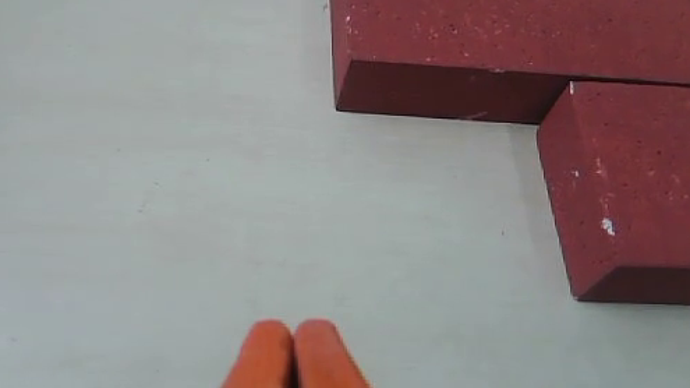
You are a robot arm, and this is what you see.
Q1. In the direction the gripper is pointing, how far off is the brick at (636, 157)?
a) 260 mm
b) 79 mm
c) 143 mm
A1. a)

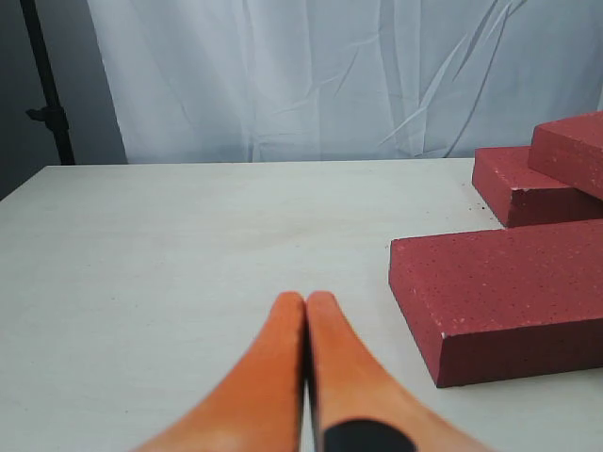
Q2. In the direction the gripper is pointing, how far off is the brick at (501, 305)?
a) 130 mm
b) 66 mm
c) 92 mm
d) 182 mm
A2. d)

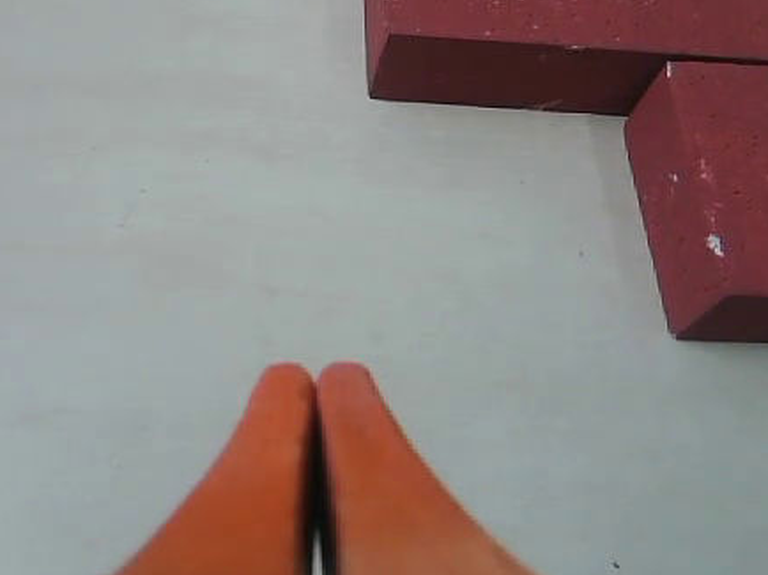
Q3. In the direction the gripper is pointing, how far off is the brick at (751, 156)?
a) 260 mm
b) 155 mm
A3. a)

